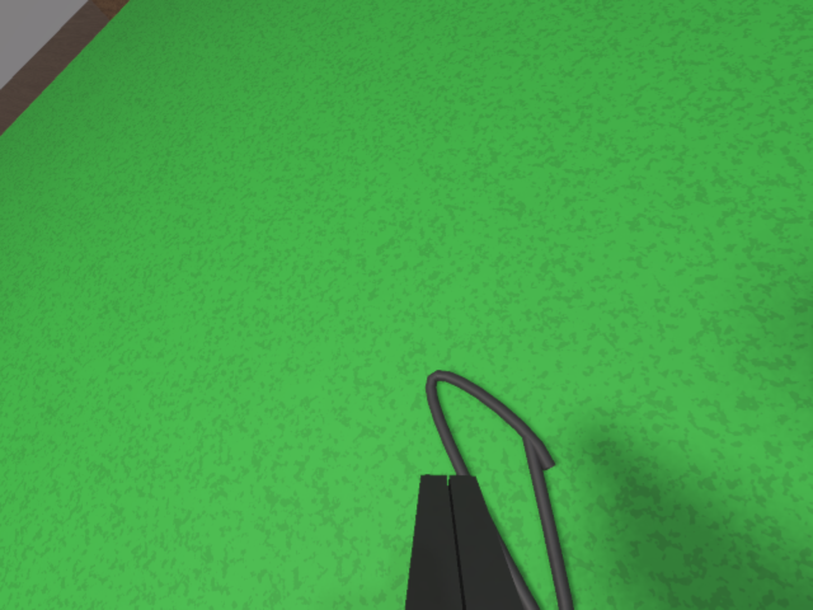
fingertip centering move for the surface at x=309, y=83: Left: 10.1 centimeters / up: 9.1 centimeters.
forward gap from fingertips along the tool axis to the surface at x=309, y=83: 36.6 centimeters.
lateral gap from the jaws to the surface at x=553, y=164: Right: 7.4 centimeters.
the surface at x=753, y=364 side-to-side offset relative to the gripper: Right: 13.2 centimeters.
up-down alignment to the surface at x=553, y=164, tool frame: Up: 4.5 centimeters.
